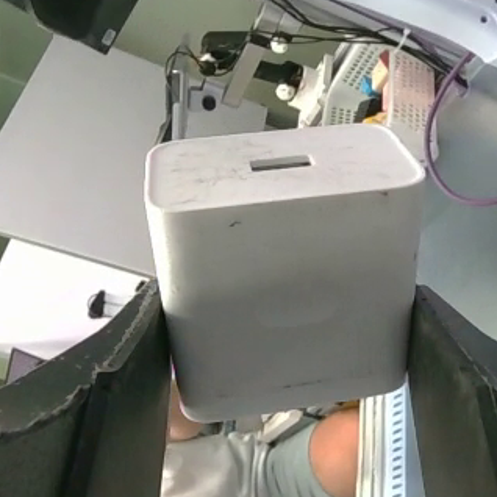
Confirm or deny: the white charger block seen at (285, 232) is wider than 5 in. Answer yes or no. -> no
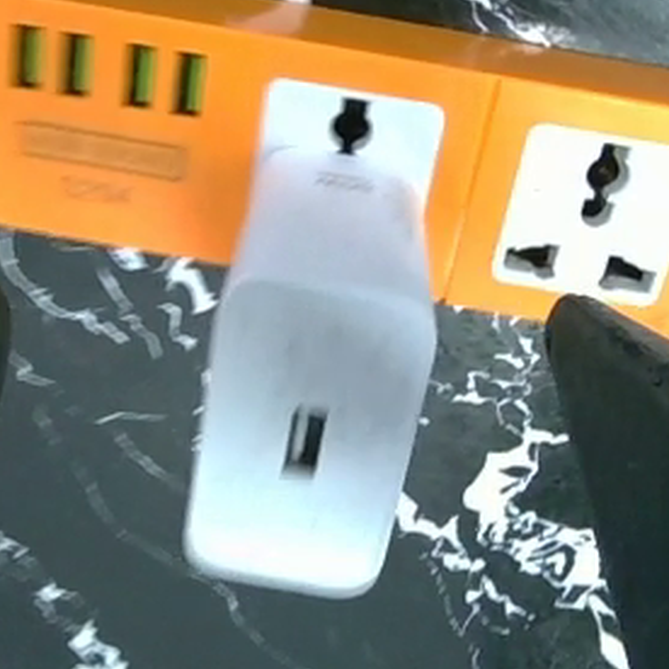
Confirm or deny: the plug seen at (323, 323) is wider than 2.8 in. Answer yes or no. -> no
